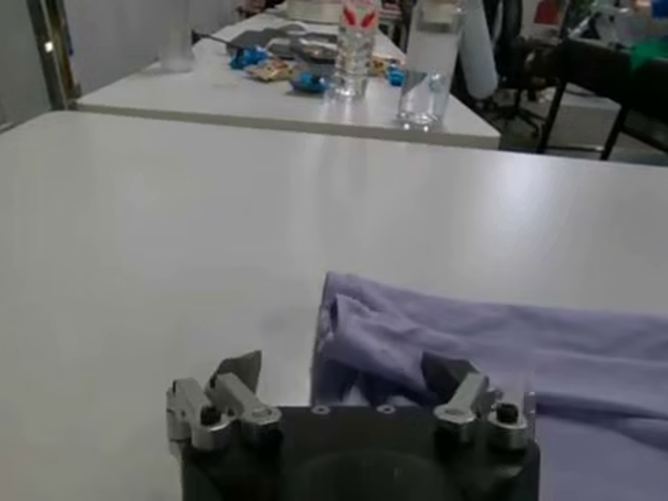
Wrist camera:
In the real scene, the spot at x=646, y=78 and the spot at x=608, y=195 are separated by 2241 mm, point to point.
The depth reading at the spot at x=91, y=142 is 479 mm.
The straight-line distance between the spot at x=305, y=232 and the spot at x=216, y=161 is 166 mm.
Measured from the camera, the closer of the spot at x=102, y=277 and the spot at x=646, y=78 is the spot at x=102, y=277.
